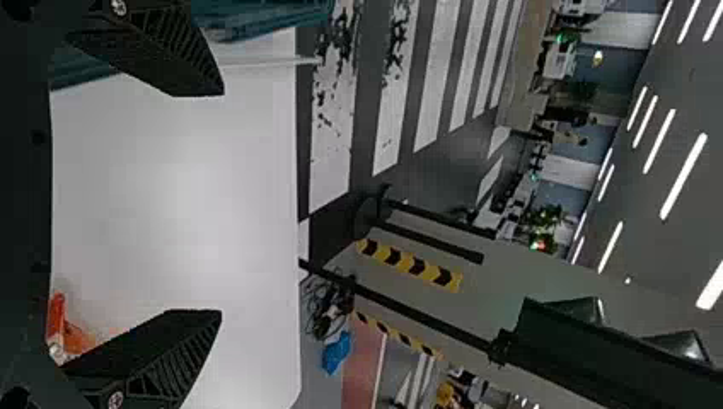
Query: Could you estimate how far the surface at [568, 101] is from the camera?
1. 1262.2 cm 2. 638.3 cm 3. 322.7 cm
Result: 1. 1262.2 cm
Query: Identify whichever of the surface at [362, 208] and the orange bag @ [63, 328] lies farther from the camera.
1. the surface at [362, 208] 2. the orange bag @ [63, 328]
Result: 1. the surface at [362, 208]
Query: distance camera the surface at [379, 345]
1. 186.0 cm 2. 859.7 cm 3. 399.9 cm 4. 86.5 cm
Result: 3. 399.9 cm
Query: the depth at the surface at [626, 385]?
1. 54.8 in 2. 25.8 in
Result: 1. 54.8 in
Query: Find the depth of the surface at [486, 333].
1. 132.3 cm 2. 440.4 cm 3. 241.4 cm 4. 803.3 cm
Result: 3. 241.4 cm
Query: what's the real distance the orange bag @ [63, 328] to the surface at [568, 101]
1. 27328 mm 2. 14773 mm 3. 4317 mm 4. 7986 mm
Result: 2. 14773 mm
